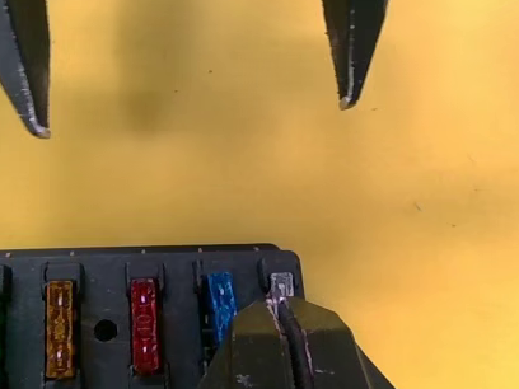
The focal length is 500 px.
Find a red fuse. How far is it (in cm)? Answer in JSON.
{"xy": [144, 289], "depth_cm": 11.5}
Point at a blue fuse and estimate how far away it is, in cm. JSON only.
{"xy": [223, 308], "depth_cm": 11.3}
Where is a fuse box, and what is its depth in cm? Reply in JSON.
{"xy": [19, 356], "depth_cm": 10.9}
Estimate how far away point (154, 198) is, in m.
0.143
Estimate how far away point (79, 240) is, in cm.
13.4
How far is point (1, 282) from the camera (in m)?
0.111
